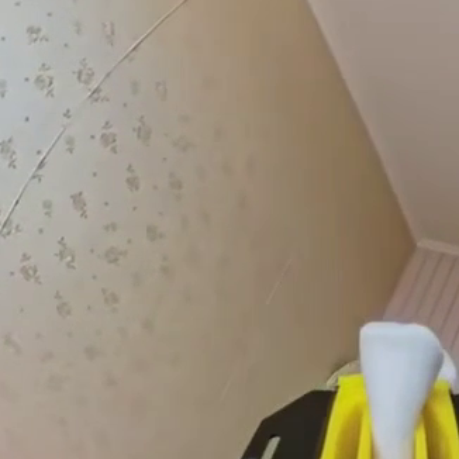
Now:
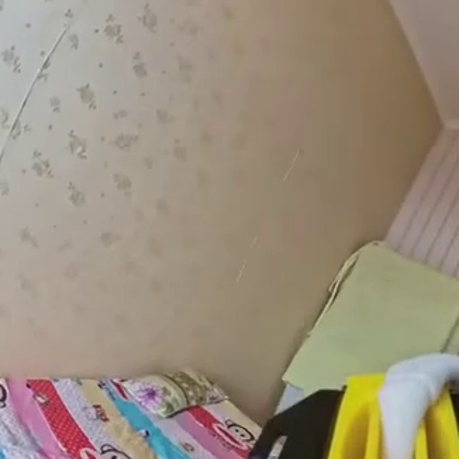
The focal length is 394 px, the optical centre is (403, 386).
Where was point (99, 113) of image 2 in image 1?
[90, 223]
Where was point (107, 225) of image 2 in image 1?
[92, 339]
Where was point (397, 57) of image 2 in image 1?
[372, 181]
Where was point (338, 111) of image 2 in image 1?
[318, 235]
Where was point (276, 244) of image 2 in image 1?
[259, 366]
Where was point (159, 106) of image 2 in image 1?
[150, 221]
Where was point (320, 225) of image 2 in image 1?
[301, 348]
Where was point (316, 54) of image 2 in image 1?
[298, 178]
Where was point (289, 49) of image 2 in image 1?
[274, 173]
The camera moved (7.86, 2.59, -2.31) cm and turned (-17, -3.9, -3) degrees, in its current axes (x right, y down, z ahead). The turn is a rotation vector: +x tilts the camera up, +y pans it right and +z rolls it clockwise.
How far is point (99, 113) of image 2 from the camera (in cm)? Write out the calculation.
Same point in image 1: (90, 223)
Lens distortion: too large to triangulate
Estimated depth ≈ 104.9 cm
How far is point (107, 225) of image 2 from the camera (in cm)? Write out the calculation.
Same point in image 1: (92, 339)
Lens distortion: too large to triangulate
Estimated depth ≈ 135.2 cm
